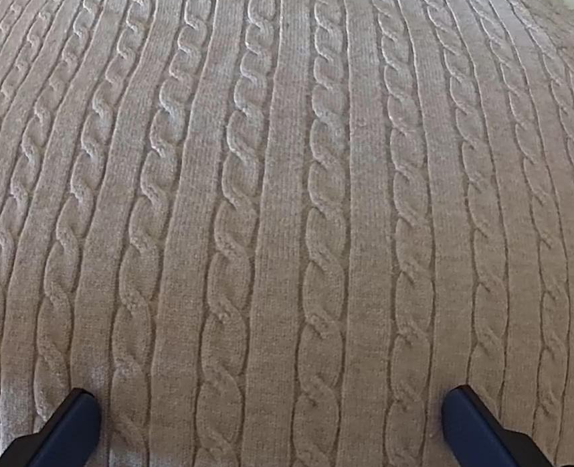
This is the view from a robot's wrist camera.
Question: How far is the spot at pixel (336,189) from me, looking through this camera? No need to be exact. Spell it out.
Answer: Five inches

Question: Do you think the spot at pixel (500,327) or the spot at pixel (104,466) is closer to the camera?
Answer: The spot at pixel (104,466)

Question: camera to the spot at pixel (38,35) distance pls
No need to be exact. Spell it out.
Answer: Six inches

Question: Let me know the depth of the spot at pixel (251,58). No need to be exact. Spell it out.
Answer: Six inches

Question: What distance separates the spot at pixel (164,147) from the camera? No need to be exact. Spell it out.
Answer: Five inches

